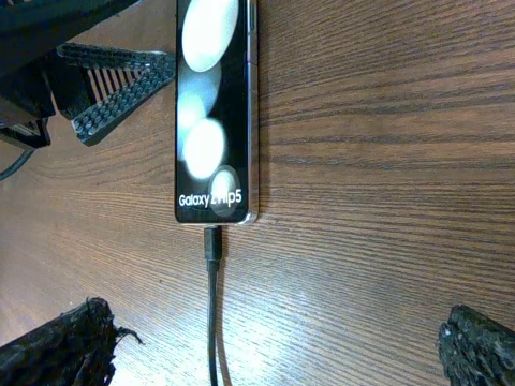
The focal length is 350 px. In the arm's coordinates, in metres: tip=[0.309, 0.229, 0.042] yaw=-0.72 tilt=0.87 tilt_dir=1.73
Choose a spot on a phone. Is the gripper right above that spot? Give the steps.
Phone: at (217, 90)
Where the gripper would land: (374, 290)
Gap right in the picture ≈ -0.088 m
Gap up in the picture ≈ 0.099 m
Picture right, in the arm's axes = (cos(yaw), sin(yaw)) = (cos(-0.72), sin(-0.72)) = (0.752, -0.659)
Picture up, in the arm's axes = (-sin(yaw), cos(yaw)) = (0.659, 0.752)
Move = gap right * picture right + gap up * picture up = -0.088 * (0.752, -0.659) + 0.099 * (0.659, 0.752) = (-0.001, 0.132) m
Target = tip + move = (0.309, 0.229) + (-0.001, 0.132) = (0.308, 0.361) m
Length of the move = sqrt((-0.001)^2 + 0.132^2) = 0.132 m
Lined up (within 0.02 m)? 0.132 >= 0.02, so no
